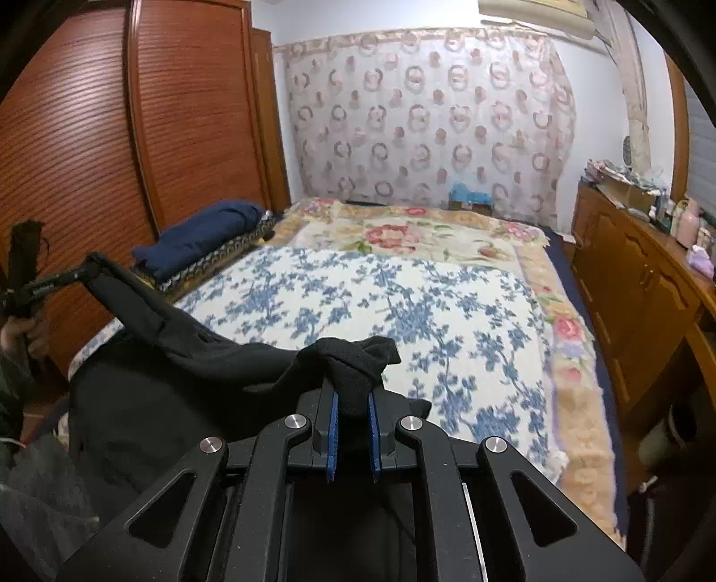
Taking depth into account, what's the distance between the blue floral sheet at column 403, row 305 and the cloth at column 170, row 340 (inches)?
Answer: around 10.9 in
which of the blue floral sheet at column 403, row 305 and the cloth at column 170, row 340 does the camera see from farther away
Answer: the blue floral sheet
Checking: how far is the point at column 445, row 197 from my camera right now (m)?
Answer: around 1.957 m
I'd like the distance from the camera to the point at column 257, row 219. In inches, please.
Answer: around 20.5 in
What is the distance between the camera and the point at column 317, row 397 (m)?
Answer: around 0.091 m
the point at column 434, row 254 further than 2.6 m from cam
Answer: nope
